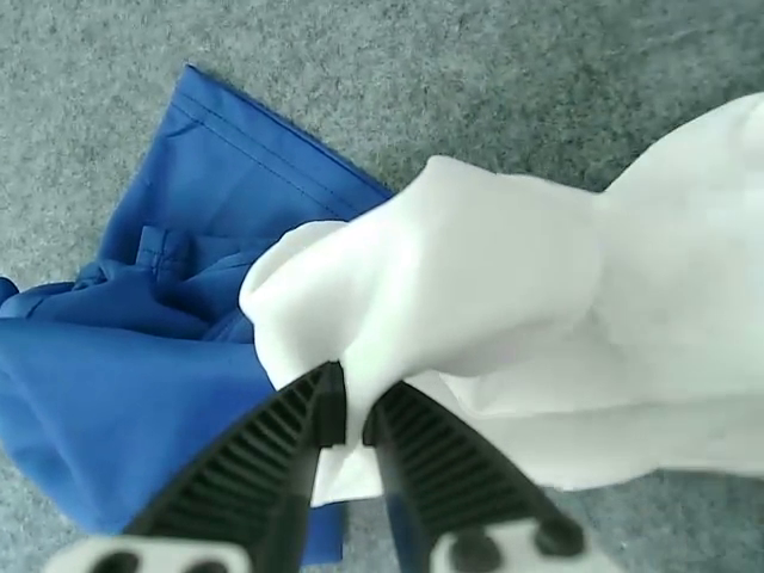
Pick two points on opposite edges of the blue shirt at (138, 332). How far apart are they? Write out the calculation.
Actual size ~ 15.2 cm
Endpoints: (20, 468), (310, 137)
Size in pixels = sqrt((310 - 20)**2 + (468 - 137)**2) = 440 px
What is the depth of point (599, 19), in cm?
19.2
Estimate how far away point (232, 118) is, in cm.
22.4
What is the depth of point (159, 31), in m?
0.240
